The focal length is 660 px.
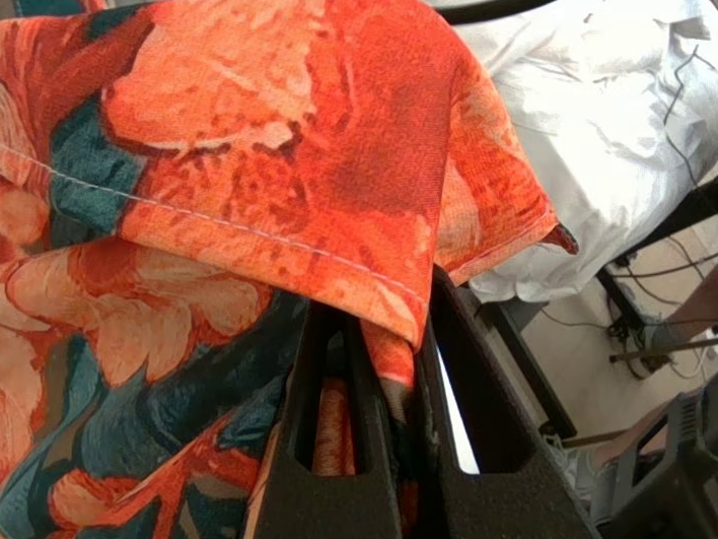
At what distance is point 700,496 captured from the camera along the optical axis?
40.8cm

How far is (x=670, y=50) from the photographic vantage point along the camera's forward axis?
1253 mm

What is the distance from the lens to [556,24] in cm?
103.6

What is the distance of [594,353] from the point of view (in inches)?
67.62

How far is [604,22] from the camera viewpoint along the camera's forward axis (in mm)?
1115

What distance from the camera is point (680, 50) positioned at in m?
1.28

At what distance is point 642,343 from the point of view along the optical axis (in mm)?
1738

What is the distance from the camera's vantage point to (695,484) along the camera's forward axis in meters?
0.41
